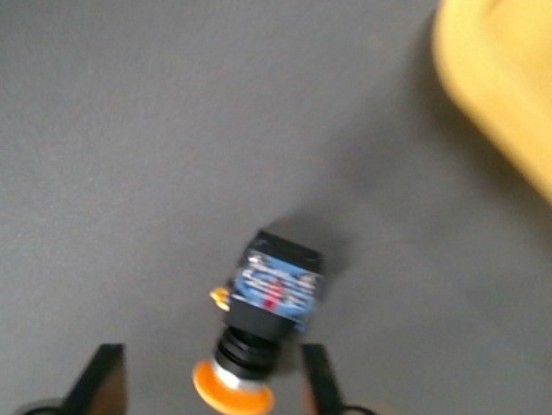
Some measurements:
Seen from the camera, the point at (x=437, y=371) lies at a depth of 26.7 centimeters.
Seen from the camera, the yellow-capped button located at (x=264, y=316) lies at a depth of 23.3 centimeters.
Seen from the camera, the point at (x=75, y=46) lies at a depth of 23.3 centimeters.
Seen from the camera, the point at (x=483, y=406) lies at a depth of 27.1 centimeters.
Seen from the camera, the point at (x=510, y=120) lies at a depth of 20.1 centimeters.
Seen from the camera, the point at (x=471, y=357) lies at a depth of 26.4 centimeters.
Along the camera's viewing axis, the point at (x=65, y=239) is 25.8 centimeters out.
